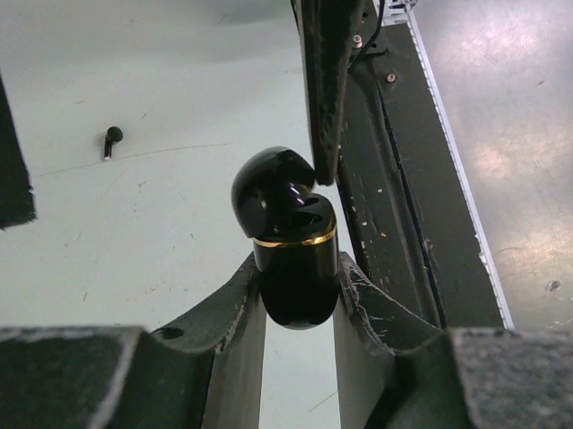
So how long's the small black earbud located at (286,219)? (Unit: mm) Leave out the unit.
49
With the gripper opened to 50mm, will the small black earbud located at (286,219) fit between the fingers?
Yes
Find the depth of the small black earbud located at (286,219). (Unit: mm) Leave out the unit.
99
